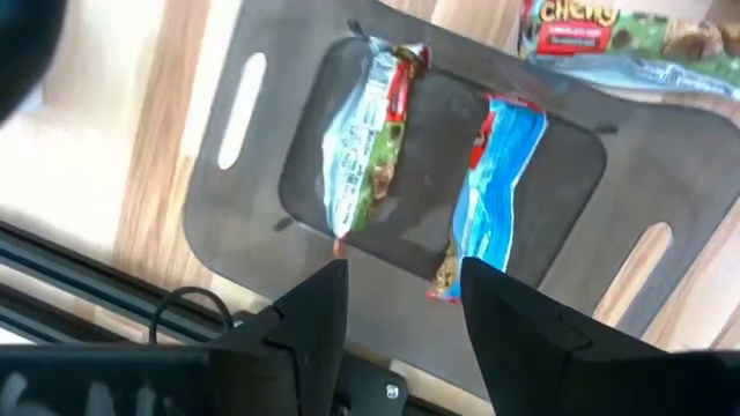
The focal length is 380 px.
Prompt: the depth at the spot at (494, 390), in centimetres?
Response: 8.4cm

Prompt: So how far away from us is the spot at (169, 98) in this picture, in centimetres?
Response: 24.6cm

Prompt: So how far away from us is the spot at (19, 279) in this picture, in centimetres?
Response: 28.0cm

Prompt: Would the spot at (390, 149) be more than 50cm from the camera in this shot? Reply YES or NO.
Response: NO

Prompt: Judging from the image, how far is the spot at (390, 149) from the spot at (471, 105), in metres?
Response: 0.058m

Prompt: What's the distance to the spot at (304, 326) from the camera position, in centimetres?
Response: 6.6cm

